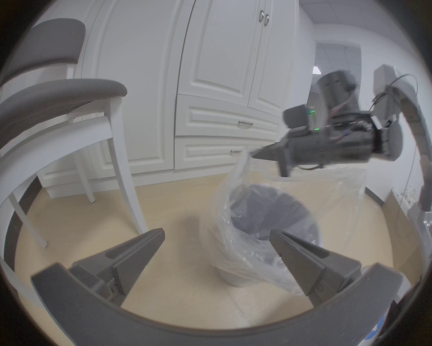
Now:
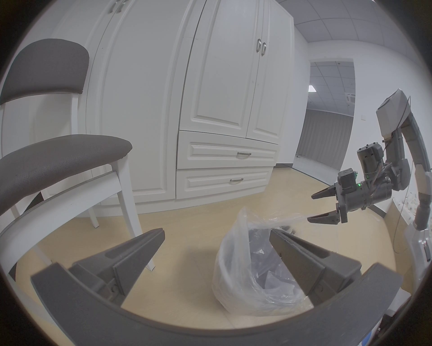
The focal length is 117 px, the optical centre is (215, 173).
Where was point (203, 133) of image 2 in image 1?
[203, 98]
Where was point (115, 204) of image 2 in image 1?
[111, 177]
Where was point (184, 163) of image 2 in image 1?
[183, 130]
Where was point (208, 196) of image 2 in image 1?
[208, 167]
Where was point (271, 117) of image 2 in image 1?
[274, 88]
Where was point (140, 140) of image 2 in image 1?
[136, 105]
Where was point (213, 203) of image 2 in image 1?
[213, 175]
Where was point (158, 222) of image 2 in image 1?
[155, 194]
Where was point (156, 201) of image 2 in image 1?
[153, 171]
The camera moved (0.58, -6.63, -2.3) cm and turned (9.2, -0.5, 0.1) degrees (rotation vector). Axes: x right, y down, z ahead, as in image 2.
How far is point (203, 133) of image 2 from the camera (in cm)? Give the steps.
In image 1: (203, 98)
Lens distortion: too large to triangulate
Estimated depth: about 53.4 cm
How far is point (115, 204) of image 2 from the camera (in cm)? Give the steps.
In image 1: (111, 177)
Lens distortion: too large to triangulate
Estimated depth: about 46.5 cm
